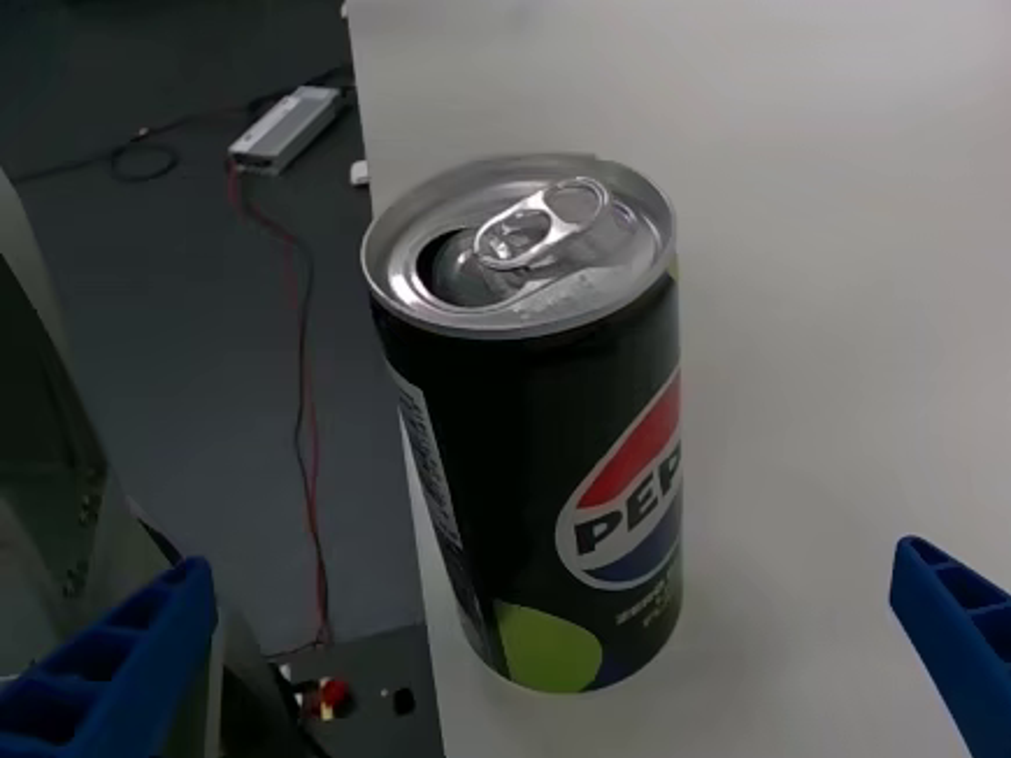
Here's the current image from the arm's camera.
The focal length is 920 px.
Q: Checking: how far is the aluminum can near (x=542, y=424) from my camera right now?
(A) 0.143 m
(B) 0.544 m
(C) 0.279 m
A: A
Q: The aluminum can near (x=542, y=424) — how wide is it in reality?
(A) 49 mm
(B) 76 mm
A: A
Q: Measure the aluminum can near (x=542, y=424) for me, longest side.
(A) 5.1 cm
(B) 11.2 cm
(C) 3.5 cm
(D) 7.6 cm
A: B
